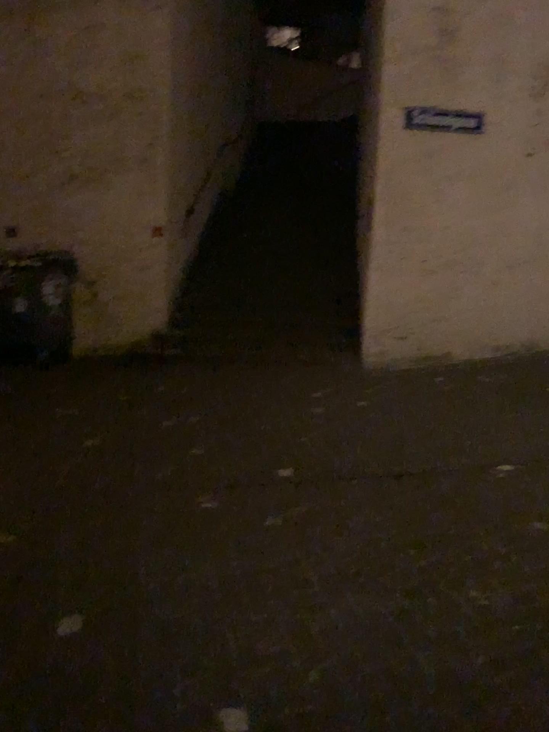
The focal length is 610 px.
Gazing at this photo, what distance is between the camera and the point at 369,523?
333 cm

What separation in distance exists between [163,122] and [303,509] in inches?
88.9

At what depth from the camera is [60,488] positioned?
12.7 ft

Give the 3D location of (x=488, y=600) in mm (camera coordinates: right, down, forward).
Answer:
(907, 1021, 2559)

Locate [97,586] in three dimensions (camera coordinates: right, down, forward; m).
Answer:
(-0.77, 1.00, 2.67)

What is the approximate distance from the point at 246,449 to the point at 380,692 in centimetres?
270

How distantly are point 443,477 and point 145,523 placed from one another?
192cm

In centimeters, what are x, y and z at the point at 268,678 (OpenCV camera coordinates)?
(-2, 108, 206)

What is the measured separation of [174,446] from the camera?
15.3 feet

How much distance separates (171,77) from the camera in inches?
90.2

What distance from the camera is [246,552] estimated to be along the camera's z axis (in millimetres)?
3016

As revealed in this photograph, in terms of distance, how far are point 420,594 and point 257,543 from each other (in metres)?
0.87

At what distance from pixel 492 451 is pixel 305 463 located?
136cm

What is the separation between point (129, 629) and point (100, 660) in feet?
0.66

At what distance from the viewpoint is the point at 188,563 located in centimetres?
289

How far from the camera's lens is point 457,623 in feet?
7.89

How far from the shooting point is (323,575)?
2779 millimetres

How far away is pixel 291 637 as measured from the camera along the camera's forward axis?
2297 millimetres
